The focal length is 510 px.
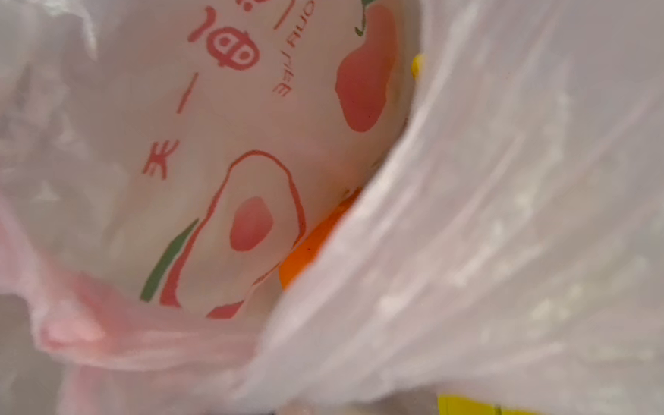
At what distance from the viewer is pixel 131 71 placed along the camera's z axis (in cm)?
14.6

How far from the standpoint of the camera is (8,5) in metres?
0.131

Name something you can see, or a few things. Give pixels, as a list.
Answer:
- orange fruit (313,245)

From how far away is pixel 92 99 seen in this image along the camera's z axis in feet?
0.474

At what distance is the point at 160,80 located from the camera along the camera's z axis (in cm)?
15.2
